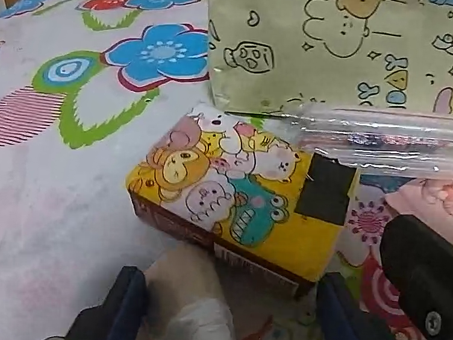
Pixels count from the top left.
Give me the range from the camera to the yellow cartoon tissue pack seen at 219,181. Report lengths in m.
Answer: Close to 0.128 meters.
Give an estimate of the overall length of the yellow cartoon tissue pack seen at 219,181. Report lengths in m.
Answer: close to 0.073 meters
